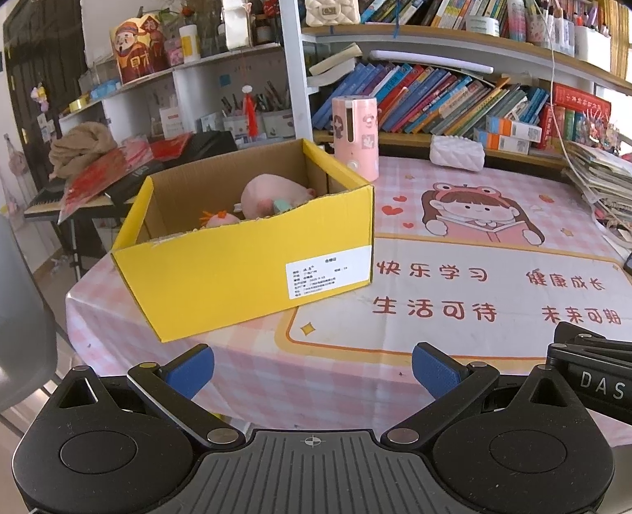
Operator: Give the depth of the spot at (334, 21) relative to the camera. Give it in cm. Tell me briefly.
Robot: The depth of the spot at (334, 21) is 54.9 centimetres.
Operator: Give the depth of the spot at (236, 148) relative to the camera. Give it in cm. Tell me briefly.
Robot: The depth of the spot at (236, 148) is 84.4 centimetres.
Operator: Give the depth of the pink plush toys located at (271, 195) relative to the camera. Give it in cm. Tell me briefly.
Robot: The depth of the pink plush toys located at (271, 195) is 38.4 centimetres.
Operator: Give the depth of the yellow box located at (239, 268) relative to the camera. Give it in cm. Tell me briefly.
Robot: The depth of the yellow box located at (239, 268) is 26.6 centimetres.
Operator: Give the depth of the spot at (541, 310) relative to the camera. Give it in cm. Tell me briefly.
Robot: The depth of the spot at (541, 310) is 27.3 centimetres.
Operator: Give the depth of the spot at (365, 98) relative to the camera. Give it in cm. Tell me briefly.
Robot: The depth of the spot at (365, 98) is 49.0 centimetres.
